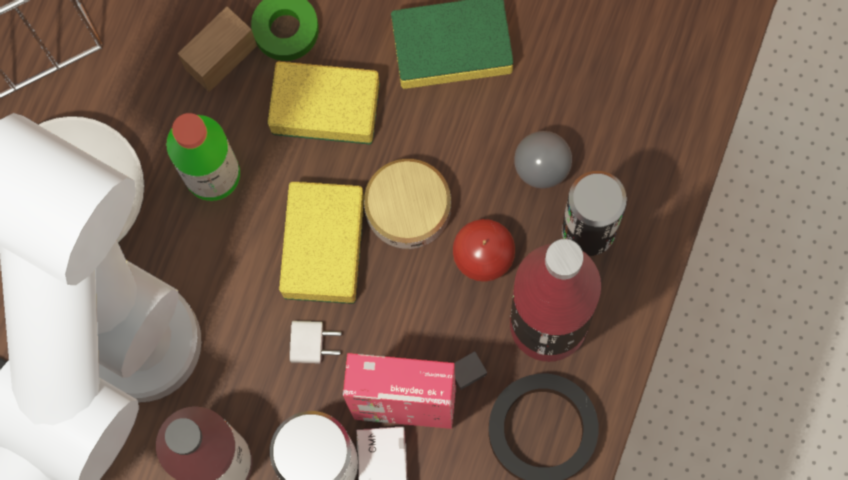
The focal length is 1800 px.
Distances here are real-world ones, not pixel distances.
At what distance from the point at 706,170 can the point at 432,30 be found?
30.7 centimetres

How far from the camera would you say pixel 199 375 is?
1.76 meters

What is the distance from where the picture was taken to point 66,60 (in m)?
1.83

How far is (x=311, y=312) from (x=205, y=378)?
12.2 cm

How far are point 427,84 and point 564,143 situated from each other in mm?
159

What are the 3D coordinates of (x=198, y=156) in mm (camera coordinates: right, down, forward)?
(-210, -78, 1679)

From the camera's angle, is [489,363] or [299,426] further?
[489,363]

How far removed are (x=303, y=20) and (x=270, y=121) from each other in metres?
0.12

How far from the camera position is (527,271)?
1.57 metres

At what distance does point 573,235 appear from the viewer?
5.649 feet

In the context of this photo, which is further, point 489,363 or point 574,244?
point 489,363

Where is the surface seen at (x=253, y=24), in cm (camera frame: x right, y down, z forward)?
(-17.2, -21.8, 182.3)

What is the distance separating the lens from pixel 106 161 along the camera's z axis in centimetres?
180.5

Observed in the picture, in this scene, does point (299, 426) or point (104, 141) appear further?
point (104, 141)

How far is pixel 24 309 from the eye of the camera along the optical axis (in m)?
1.34

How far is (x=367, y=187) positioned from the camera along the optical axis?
176.8 cm

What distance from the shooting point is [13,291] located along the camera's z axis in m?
1.33
